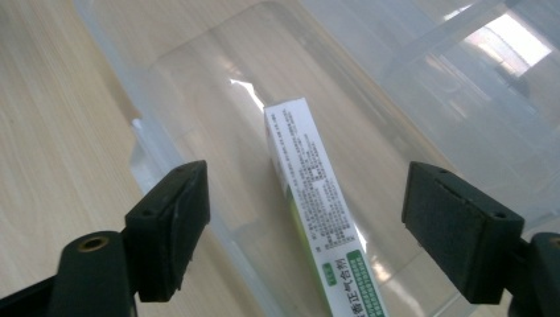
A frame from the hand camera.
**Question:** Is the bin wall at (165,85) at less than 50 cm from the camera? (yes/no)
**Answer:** Yes

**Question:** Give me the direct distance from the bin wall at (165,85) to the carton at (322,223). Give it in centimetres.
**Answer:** Approximately 22.8 cm

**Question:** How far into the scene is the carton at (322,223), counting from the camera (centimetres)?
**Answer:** Approximately 15.7 cm

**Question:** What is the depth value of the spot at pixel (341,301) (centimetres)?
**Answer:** Approximately 14.4 cm

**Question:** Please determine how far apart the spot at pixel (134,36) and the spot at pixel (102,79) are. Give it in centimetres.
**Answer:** Approximately 6.1 cm

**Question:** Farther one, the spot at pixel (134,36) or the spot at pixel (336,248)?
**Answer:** The spot at pixel (134,36)

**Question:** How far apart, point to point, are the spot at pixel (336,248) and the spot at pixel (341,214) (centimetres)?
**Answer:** Approximately 1.9 cm

